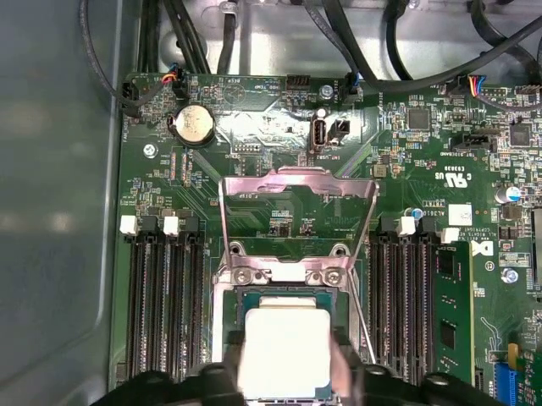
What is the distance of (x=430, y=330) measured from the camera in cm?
17.1

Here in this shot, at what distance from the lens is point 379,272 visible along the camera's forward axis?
0.176 metres

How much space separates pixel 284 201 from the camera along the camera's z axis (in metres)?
0.180

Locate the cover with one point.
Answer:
(296,177)

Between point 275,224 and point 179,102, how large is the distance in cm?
8.4

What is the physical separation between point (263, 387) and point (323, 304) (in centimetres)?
5.0

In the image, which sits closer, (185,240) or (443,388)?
(443,388)

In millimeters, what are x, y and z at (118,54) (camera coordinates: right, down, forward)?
(-81, -82, 179)

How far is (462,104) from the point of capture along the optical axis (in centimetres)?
18.8

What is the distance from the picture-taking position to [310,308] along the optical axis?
16.9cm

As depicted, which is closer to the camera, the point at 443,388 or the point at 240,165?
the point at 443,388

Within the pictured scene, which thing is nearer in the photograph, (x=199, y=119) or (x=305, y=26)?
(x=199, y=119)

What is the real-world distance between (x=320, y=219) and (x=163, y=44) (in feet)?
0.463

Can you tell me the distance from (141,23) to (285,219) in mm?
148

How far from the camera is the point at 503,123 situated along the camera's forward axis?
0.187 meters

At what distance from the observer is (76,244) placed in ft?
0.472

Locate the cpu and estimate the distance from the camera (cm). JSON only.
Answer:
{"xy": [284, 346], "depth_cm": 16.5}

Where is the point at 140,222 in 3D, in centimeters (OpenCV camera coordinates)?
(-6.7, 0.8, 17.5)

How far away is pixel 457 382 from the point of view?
0.104 metres
